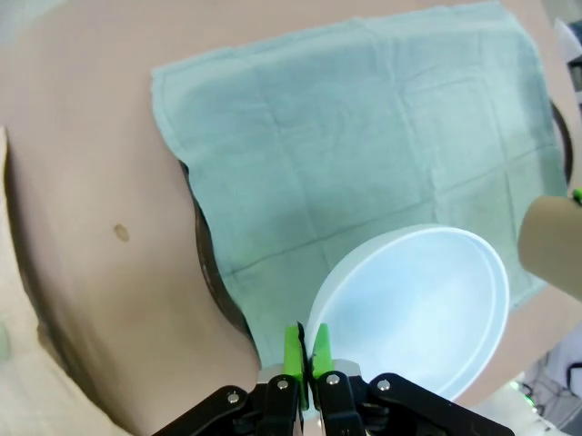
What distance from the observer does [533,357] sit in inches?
15.00

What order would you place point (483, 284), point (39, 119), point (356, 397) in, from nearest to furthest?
1. point (356, 397)
2. point (483, 284)
3. point (39, 119)

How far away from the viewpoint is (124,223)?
0.812 feet

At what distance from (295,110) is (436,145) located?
14.8cm

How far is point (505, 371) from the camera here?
14.44 inches

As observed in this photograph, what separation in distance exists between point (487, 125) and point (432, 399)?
335mm

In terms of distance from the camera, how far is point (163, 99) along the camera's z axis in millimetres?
240

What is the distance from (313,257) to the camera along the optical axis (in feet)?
0.916

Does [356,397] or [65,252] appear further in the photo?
[65,252]

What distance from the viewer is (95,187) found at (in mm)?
238

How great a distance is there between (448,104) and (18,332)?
1.555ft

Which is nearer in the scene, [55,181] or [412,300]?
[412,300]

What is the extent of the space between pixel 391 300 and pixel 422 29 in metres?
0.288

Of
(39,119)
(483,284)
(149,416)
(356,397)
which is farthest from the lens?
(149,416)

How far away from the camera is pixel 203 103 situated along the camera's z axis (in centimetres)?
24.2

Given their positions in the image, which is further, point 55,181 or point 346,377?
point 55,181

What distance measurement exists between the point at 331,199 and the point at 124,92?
199 millimetres

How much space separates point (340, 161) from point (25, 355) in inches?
13.53

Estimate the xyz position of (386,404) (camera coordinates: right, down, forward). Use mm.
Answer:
(32, 57, 90)

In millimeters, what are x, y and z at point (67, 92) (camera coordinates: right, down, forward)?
(-184, -113, 221)

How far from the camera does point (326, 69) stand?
0.859ft

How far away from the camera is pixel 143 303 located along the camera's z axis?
25.8cm

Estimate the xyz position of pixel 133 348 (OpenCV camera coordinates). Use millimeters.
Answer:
(-136, 110, 260)
